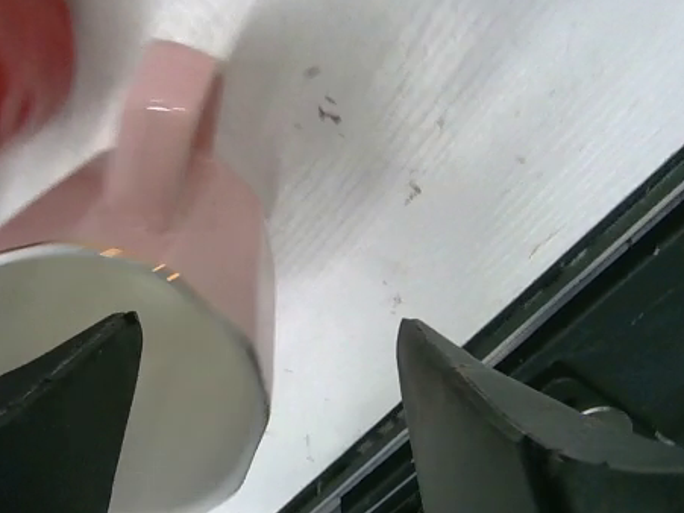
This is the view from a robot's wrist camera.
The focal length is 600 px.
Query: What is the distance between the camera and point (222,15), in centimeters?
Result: 20 cm
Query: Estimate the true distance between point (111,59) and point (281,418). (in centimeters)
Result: 17 cm
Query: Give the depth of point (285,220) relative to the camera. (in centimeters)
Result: 23 cm
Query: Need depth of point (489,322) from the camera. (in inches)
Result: 10 in
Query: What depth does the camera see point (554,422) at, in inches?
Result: 3 in
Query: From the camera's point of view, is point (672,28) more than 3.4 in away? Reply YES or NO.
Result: YES
